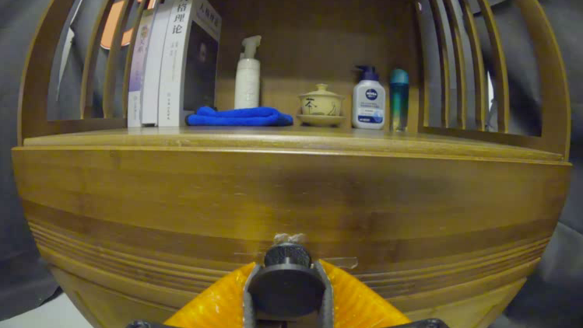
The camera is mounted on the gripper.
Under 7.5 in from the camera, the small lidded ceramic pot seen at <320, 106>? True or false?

False.

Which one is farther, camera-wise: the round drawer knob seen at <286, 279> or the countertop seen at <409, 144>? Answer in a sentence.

In this photo, of the round drawer knob seen at <286, 279> and the countertop seen at <409, 144>, the more distant one is the countertop.

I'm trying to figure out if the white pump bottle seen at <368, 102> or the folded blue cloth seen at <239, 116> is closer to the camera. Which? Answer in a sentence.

Comparing the white pump bottle seen at <368, 102> and the folded blue cloth seen at <239, 116>, the smaller distance from the camera belongs to the folded blue cloth.

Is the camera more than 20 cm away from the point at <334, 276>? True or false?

False.

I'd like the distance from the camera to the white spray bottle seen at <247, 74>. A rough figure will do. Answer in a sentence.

The distance between the lens and the white spray bottle seen at <247, 74> is 42 cm.

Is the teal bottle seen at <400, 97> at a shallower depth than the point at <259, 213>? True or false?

False.

